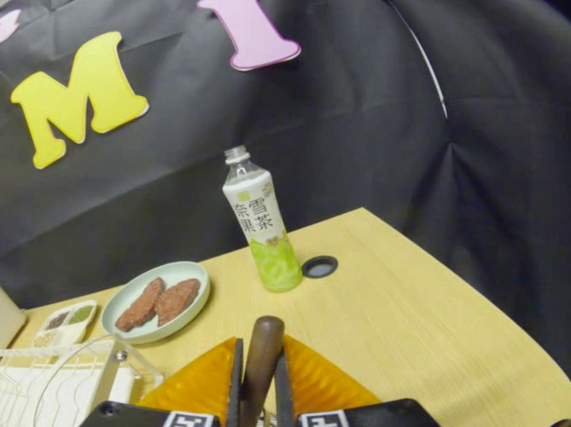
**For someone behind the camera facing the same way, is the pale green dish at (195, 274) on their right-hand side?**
no

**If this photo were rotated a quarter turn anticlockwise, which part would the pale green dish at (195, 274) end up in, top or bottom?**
bottom

